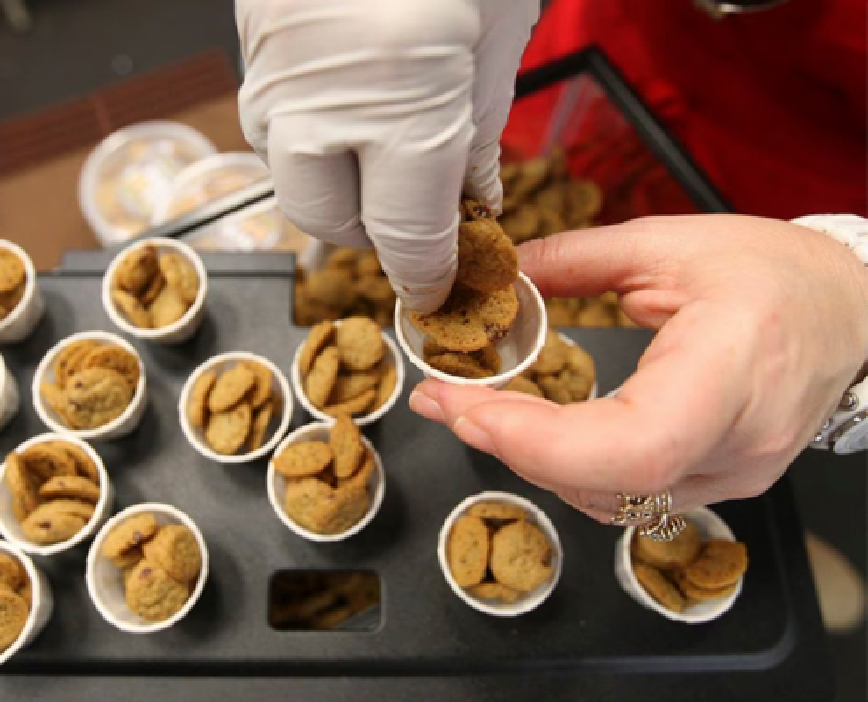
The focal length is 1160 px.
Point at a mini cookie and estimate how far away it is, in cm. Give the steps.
Pixel: (470, 318)
Edge pixels: (419, 330), (518, 308)
Span in the image = sqrt((518 - 419)**2 + (330 - 308)**2) = 101 px
Actual span ~ 3.7 cm
Depth = focal length * actual span / span in the image = 1160 * 3.7 / 101 = 42.5 cm
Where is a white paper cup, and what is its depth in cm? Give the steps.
Pixel: (507, 346)
Edge pixels: (405, 353), (547, 329)
Span in the image = sqrt((547 - 405)**2 + (353 - 329)**2) = 144 px
Actual span ~ 5.7 cm
Depth = focal length * actual span / span in the image = 1160 * 5.7 / 144 = 45.9 cm
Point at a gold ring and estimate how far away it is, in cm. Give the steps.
Pixel: (649, 516)
Edge pixels: (618, 508), (686, 525)
Span in the image = sqrt((686 - 618)**2 + (525 - 508)**2) = 70 px
Actual span ~ 2.7 cm
Depth = focal length * actual span / span in the image = 1160 * 2.7 / 70 = 44.7 cm
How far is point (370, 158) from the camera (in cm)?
36.8
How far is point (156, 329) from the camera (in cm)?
52.5
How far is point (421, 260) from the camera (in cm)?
39.0
